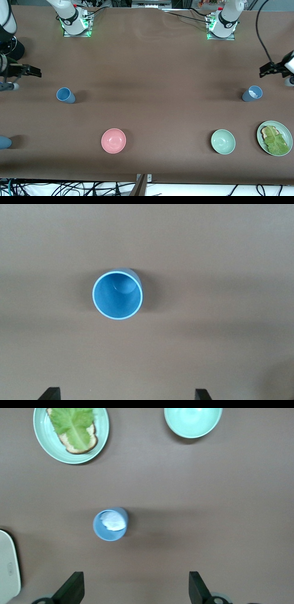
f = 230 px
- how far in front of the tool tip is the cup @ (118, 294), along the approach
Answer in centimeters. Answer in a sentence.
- The approach depth from the fingertips to the cup @ (118, 294) is about 29.4 cm.
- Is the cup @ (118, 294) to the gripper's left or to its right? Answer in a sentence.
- Measured against the claw, the cup @ (118, 294) lies left.
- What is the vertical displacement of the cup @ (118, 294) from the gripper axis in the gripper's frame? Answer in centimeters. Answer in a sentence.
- In the tool frame, the up-or-down offset from the tool line to the cup @ (118, 294) is 5.9 cm up.
